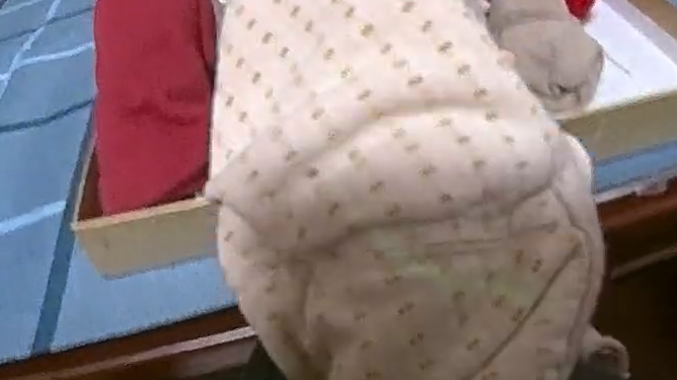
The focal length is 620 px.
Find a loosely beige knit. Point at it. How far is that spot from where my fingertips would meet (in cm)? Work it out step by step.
Where the fingertips would meet: at (411, 325), depth ≈ 13.1 cm
Loosely beige knit: at (407, 223), depth ≈ 7.6 cm
Ahead = object depth − fingertip depth = 7.6 − 13.1 = -5.5 cm
Right of the fingertips ≈ 0.0 cm
Down from the fingertips ≈ -2.7 cm
Distance = √(ahead² + right² + down²) = √((-5.5)² + 0.0² + (-2.7)²) = 6.1 cm
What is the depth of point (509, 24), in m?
0.257
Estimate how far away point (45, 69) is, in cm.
37.8
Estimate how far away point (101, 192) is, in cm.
21.3
